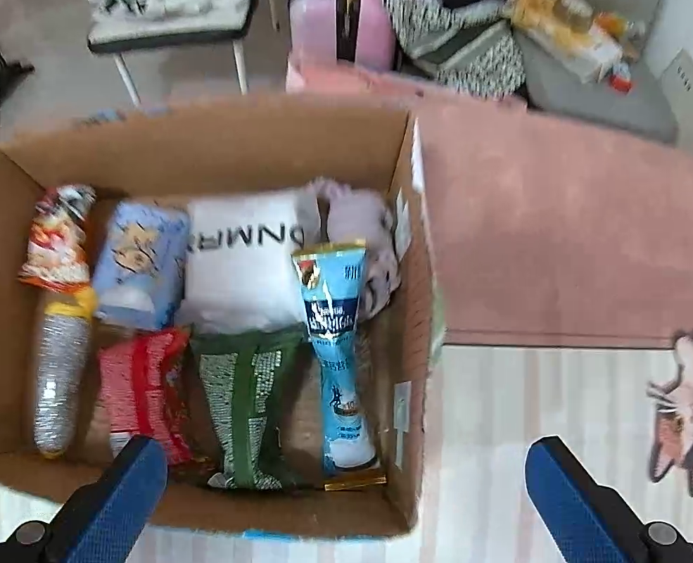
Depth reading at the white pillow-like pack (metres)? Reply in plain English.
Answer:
0.272m, roughly.
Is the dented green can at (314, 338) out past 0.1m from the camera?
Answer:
I can't find the dented green can in this picture.
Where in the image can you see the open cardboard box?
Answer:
(418, 288)
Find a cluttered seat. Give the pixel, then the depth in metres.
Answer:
(580, 20), 0.705m
